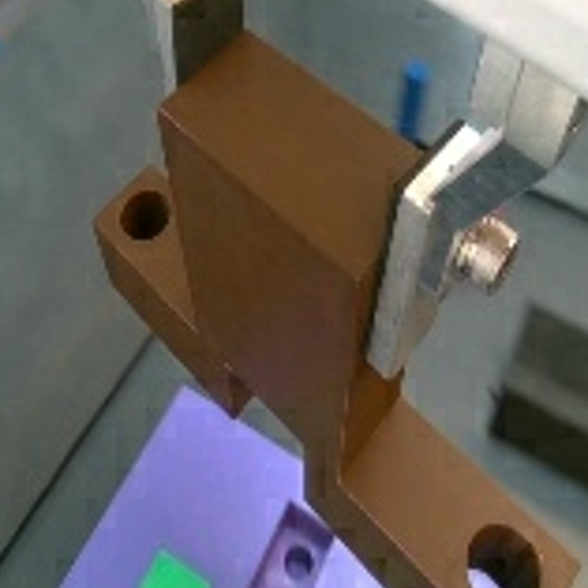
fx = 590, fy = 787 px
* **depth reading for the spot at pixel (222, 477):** 375 millimeters.
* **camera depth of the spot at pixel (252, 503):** 366 millimeters.
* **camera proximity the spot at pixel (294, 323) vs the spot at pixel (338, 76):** The spot at pixel (294, 323).
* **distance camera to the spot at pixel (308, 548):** 374 millimeters.
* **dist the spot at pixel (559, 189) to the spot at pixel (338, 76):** 249 millimeters.
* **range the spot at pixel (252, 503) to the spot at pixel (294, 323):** 234 millimeters.
